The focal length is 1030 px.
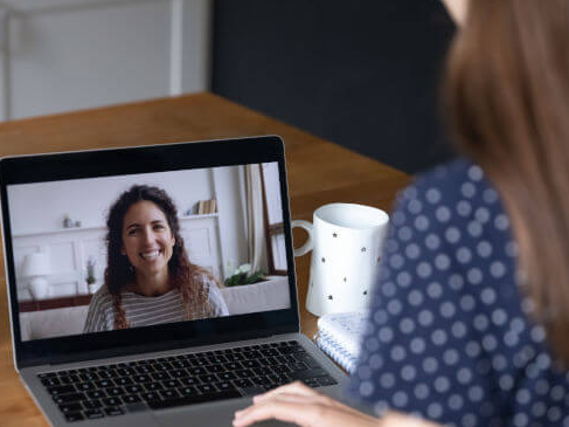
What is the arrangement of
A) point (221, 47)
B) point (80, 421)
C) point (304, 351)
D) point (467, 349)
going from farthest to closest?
point (221, 47) → point (304, 351) → point (80, 421) → point (467, 349)

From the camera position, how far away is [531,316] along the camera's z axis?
2.25ft

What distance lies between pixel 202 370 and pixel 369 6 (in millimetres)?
2032

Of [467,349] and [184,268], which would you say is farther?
[184,268]

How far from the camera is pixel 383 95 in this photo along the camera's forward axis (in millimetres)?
2979

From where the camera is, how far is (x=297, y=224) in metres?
1.29

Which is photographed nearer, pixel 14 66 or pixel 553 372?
pixel 553 372

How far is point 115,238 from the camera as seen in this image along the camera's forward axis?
1114 millimetres

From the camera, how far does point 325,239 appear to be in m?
1.25

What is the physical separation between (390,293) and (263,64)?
2.71 metres

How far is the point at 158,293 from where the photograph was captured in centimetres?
113

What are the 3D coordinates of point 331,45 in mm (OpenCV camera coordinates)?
(139, -502, 3101)

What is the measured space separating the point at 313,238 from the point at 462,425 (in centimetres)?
60

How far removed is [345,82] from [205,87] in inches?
22.6

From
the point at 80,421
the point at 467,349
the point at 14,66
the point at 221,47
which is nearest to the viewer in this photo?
the point at 467,349

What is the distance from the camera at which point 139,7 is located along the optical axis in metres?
3.12

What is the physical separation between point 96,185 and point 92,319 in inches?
5.8

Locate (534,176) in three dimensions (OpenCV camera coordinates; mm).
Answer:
(158, -23, 658)

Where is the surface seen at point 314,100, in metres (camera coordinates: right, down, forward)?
(0.09, -0.35, 3.20)

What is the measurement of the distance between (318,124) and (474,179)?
2516mm

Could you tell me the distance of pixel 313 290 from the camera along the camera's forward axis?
4.17 ft

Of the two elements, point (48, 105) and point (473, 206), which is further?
point (48, 105)

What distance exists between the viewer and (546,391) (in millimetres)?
719
